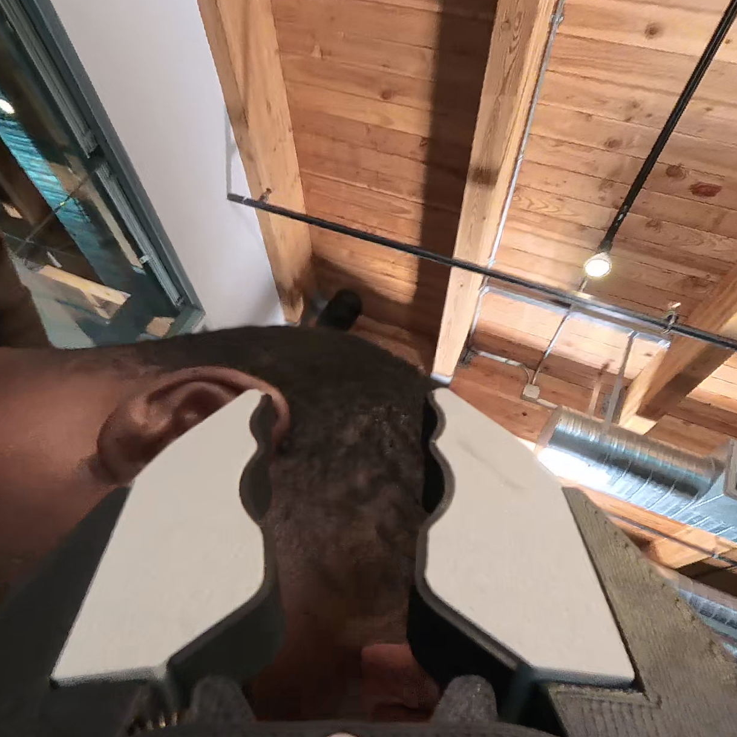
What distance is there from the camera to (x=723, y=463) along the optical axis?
2.484m

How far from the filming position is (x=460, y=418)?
113 millimetres

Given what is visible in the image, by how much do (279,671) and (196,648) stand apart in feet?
0.264

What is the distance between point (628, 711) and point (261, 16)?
292.2cm

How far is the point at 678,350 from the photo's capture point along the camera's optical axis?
2.686 metres

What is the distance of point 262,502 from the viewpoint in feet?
0.335

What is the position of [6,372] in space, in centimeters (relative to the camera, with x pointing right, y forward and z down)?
(-12.6, 16.5, 0.3)

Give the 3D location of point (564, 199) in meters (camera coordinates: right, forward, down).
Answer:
(0.950, 2.546, -0.795)

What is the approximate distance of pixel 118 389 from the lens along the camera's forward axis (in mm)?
164

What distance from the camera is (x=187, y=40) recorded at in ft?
7.376

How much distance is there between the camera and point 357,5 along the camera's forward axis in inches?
90.08

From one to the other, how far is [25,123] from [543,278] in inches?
106.14

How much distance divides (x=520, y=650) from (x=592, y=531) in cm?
2.9

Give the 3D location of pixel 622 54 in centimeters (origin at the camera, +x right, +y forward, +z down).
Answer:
(94.4, 203.2, -114.8)

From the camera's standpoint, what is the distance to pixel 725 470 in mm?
2442

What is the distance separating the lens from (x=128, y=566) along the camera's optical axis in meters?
0.071
